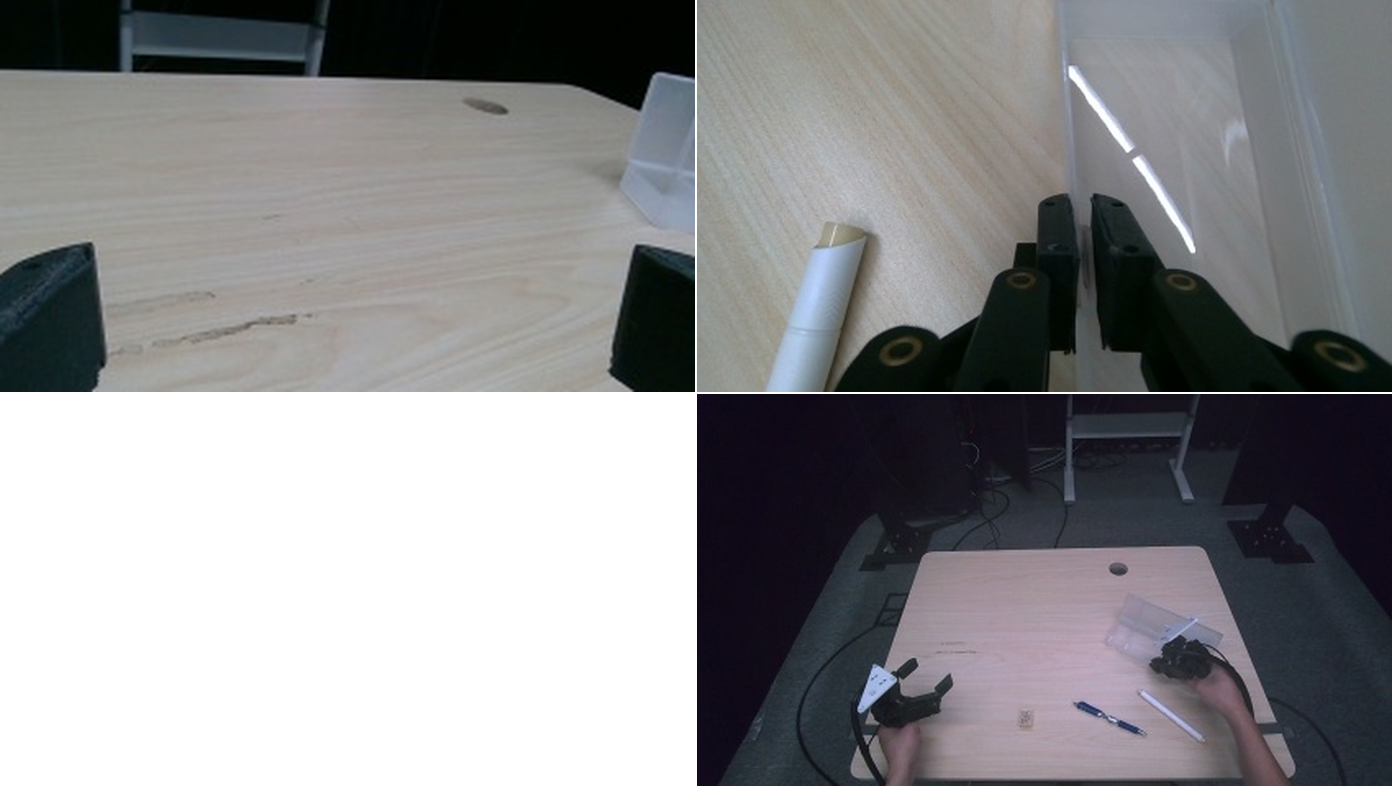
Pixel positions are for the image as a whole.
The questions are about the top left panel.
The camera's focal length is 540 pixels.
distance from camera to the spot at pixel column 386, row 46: 77.0 inches
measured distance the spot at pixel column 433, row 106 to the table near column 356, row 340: 15.2 inches
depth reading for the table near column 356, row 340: 9.0 inches
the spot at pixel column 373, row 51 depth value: 80.3 inches
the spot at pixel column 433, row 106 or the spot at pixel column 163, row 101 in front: the spot at pixel column 163, row 101
